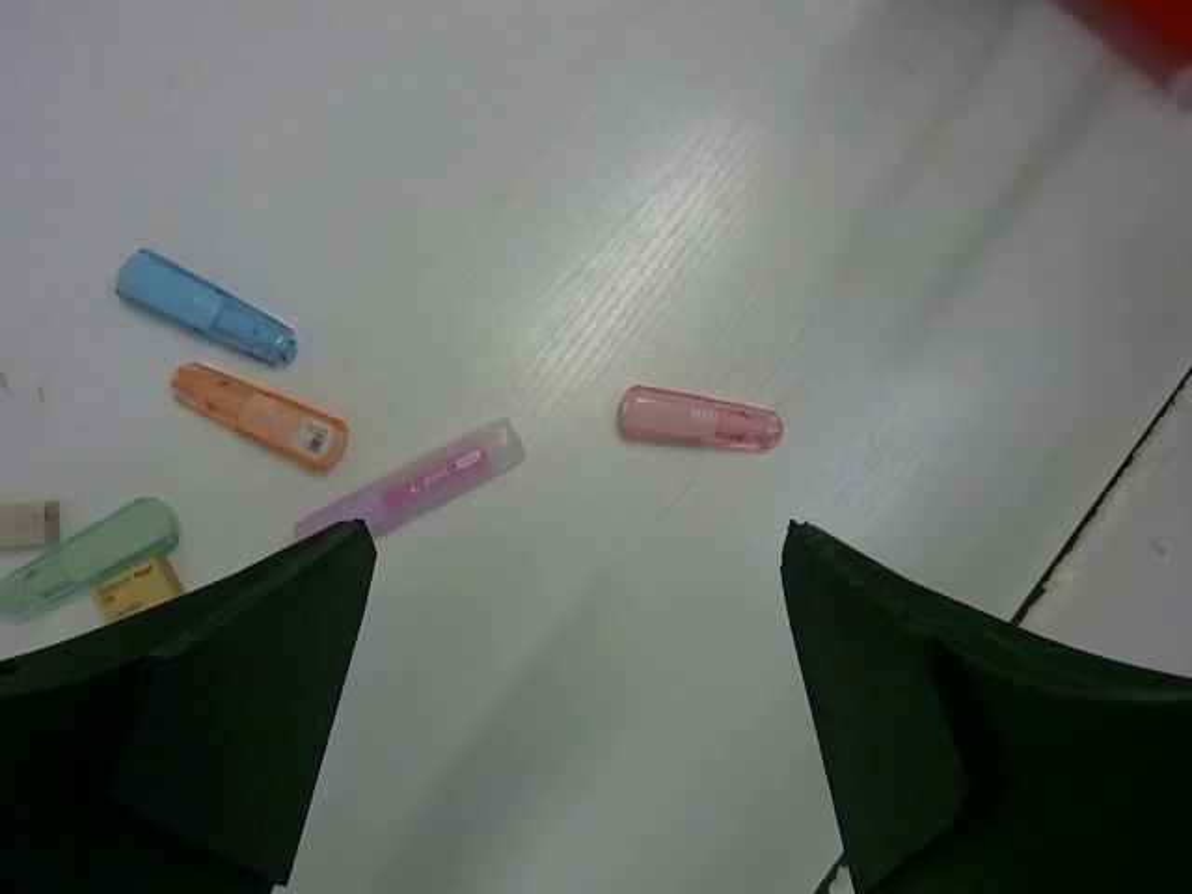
1. Suppose a detector swapped the horizontal pixel positions of the pink marker at pixel (x=490, y=451) and the orange marker at pixel (x=308, y=436), with x growing rightward. Would the x-value it gives the pink marker at pixel (x=490, y=451) be too small or too large?
Too small
2. From the camera, which is not to the left of the other, the pink marker at pixel (x=490, y=451) or the orange marker at pixel (x=308, y=436)?
The pink marker
